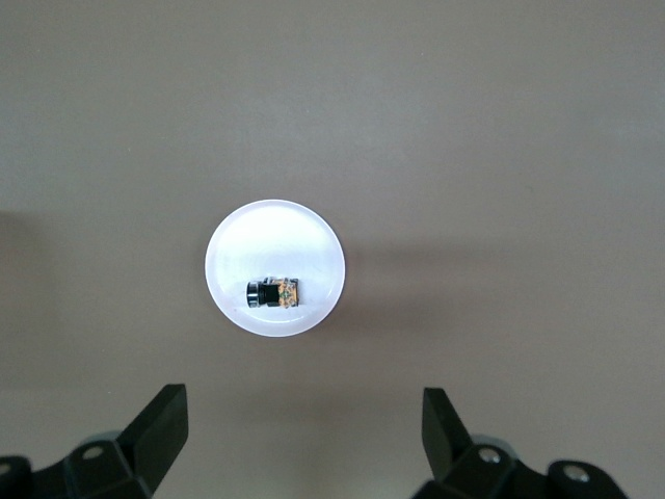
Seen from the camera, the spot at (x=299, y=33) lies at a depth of 50 centimeters.
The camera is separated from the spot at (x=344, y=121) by 51 centimeters.
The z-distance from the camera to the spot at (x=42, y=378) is 58 centimeters.
